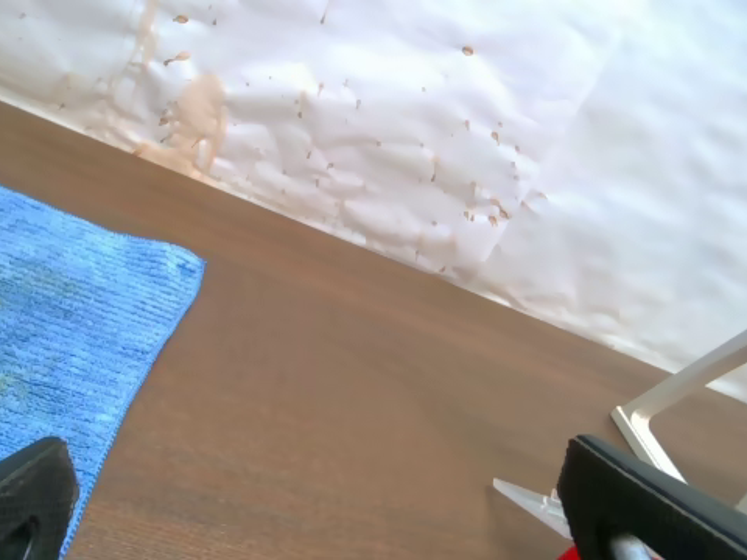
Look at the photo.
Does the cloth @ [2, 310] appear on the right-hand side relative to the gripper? no
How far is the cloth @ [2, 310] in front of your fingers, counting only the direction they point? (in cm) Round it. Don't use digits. nineteen centimetres
